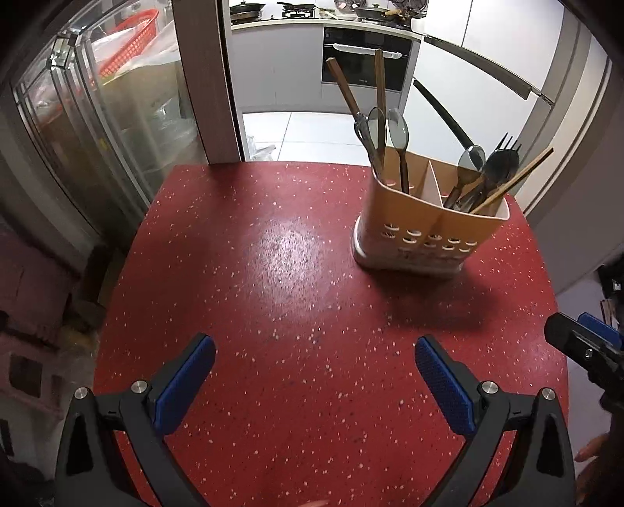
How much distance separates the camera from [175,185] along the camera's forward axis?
1.256 feet

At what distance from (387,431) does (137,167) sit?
730 mm

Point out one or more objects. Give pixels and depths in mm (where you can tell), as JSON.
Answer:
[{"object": "built-in black oven", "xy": [364, 58]}, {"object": "tan plastic utensil caddy", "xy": [424, 226], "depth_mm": 218}, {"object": "red speckled counter", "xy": [272, 273], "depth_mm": 297}, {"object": "orange basket", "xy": [130, 39]}, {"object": "glass-fronted cabinet", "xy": [97, 129]}]

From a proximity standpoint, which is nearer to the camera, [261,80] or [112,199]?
[112,199]

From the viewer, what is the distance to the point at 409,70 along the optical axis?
3.775 feet

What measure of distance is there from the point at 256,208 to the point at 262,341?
7.78 inches

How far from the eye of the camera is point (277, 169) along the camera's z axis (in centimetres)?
40.0

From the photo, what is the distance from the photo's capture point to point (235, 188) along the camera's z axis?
1.231 ft

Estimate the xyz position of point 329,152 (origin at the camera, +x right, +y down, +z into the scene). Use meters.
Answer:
(0.093, -0.682, 1.332)

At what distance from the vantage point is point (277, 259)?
0.307m

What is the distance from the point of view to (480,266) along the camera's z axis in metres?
0.311

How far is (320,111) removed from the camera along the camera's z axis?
158.4cm

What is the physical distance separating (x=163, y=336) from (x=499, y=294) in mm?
474

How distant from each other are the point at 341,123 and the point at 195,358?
5.933 ft

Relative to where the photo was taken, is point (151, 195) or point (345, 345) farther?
point (151, 195)

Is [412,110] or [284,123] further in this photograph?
[284,123]

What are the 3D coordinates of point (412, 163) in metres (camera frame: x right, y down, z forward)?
(0.107, -0.112, 0.232)

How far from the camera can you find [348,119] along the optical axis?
5.093ft
